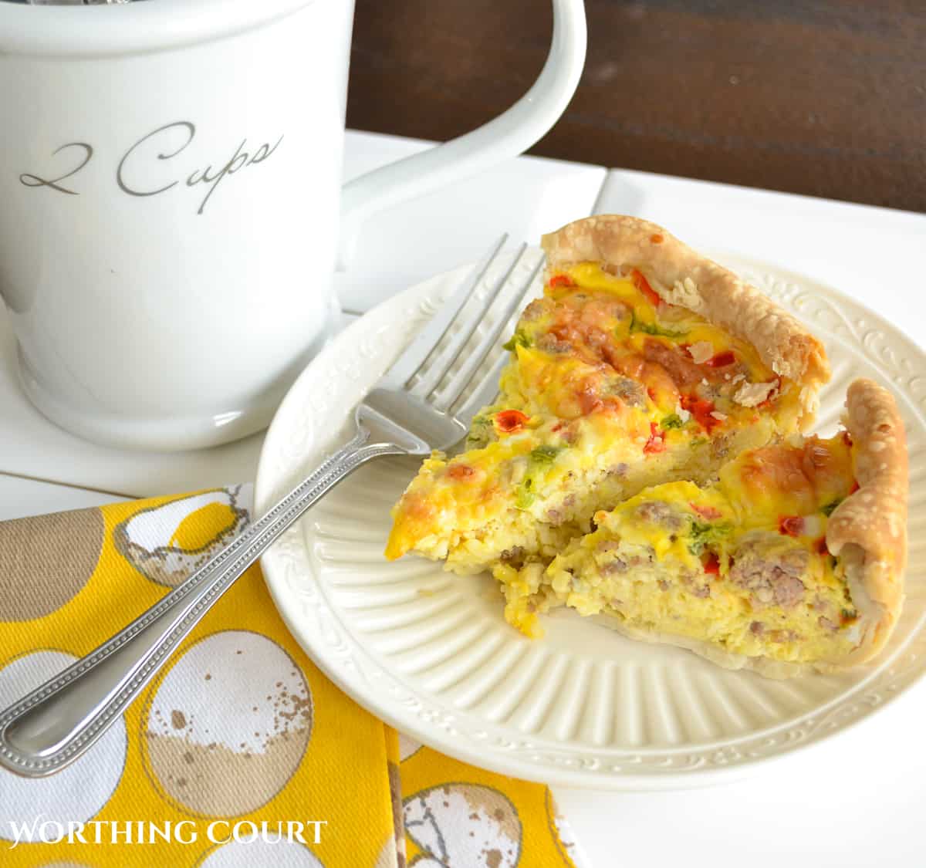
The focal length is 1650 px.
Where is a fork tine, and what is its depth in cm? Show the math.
Position in the image: (484, 345)
Opposite edges: (440, 408), (542, 256)
Span in the image = sqrt((542 - 440)^2 + (408 - 256)^2) = 183 px
Physical span: about 4.2 cm
Distance from the camera = focal length * physical span / span in the image = 1650 * 4.2 / 183 = 37.9 cm
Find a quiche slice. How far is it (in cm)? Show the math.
Position in the image: (612, 397)
Opposite edges: (390, 556), (760, 293)
Span in the image = sqrt((760 - 390)^2 + (556 - 293)^2) = 454 px
Physical span: about 10.0 cm
Distance from the camera = focal length * physical span / span in the image = 1650 * 10.0 / 454 = 36.3 cm
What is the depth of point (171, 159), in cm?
30.9
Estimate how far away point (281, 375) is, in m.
0.374
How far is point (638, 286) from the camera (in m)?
0.377
